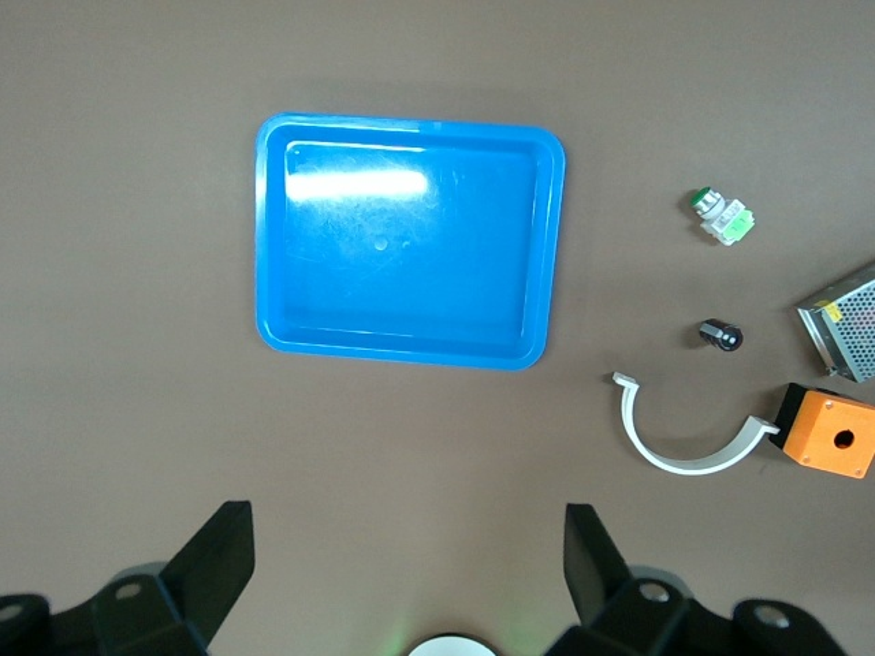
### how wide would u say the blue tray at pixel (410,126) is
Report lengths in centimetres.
33.5 centimetres.

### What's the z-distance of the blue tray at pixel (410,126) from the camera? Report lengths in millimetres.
558 millimetres.

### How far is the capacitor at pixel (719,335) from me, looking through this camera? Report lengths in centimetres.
57.0 centimetres.

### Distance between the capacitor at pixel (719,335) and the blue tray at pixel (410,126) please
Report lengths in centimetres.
40.0 centimetres.

